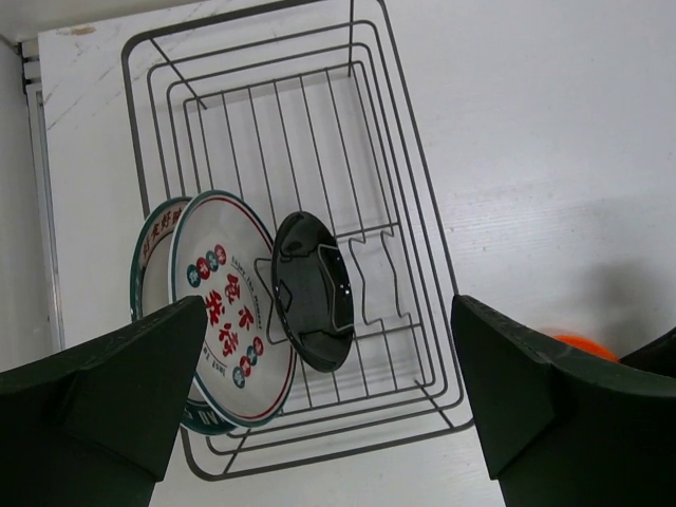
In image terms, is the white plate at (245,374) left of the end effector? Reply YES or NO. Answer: YES.
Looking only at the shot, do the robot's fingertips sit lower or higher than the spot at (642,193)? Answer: Lower.
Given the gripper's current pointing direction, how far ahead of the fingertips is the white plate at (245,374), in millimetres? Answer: 65
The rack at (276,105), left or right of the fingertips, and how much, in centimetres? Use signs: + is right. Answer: -6.9
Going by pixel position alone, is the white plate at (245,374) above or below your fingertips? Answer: Below.
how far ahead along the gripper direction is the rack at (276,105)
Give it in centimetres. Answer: 36.4
